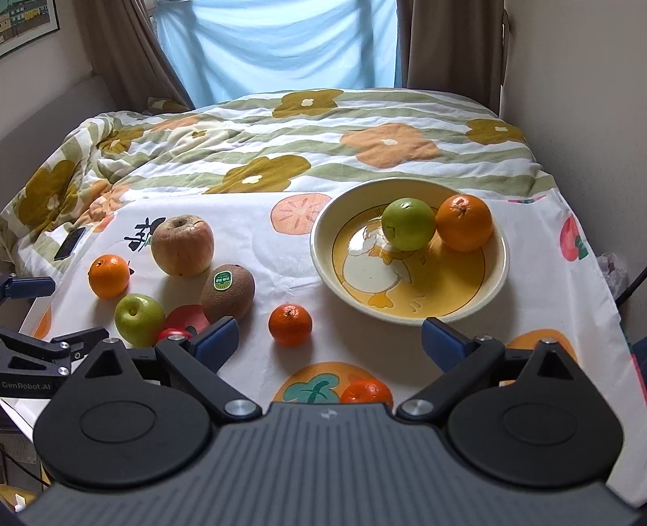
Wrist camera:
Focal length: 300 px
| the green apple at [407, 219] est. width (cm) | 5.4 |
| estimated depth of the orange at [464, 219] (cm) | 27.0 |
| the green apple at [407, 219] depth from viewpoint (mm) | 281 |
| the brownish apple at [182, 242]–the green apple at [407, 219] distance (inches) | 8.9 |
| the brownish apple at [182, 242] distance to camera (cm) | 28.4 |
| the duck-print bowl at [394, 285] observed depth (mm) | 281 |
